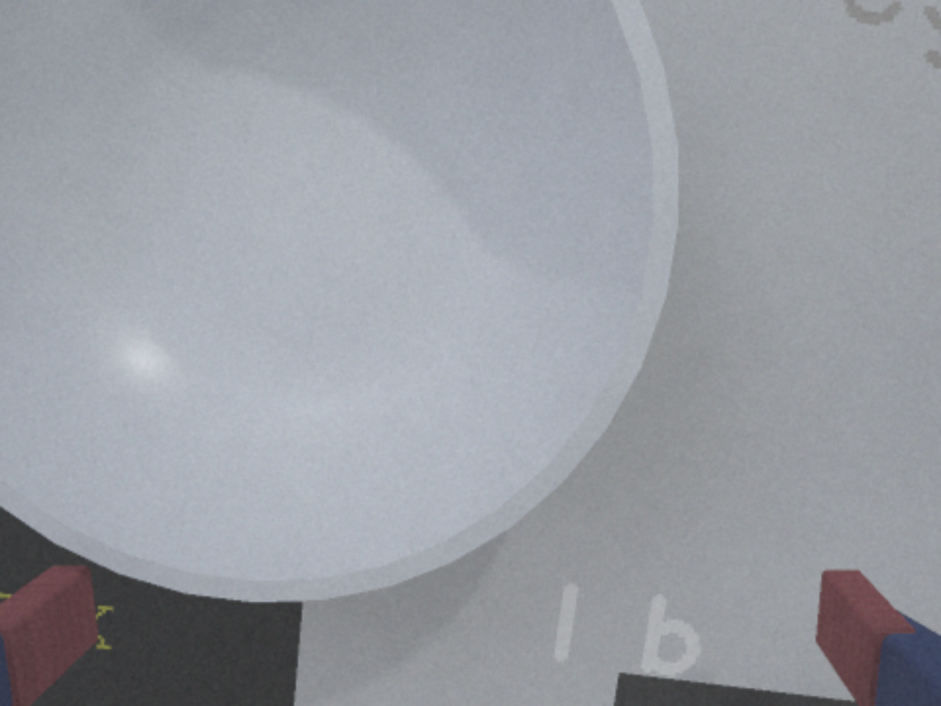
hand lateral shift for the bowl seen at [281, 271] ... 3.0 cm left
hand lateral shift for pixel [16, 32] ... 5.9 cm left
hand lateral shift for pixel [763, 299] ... 4.9 cm right
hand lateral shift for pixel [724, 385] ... 4.3 cm right
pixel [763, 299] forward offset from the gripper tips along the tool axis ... 2.5 cm
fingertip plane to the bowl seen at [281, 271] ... 2.2 cm
